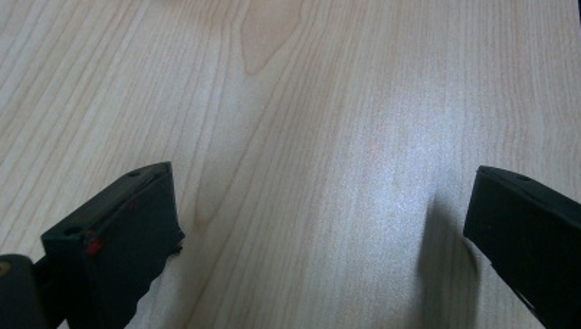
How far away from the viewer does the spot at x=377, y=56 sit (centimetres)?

about 12.4 cm

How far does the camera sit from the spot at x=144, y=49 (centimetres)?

about 12.5 cm

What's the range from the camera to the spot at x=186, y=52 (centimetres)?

about 12.4 cm

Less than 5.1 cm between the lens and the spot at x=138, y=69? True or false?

false

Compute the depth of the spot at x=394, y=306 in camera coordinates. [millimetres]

about 91 mm

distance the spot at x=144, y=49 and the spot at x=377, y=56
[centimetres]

about 9.3 cm

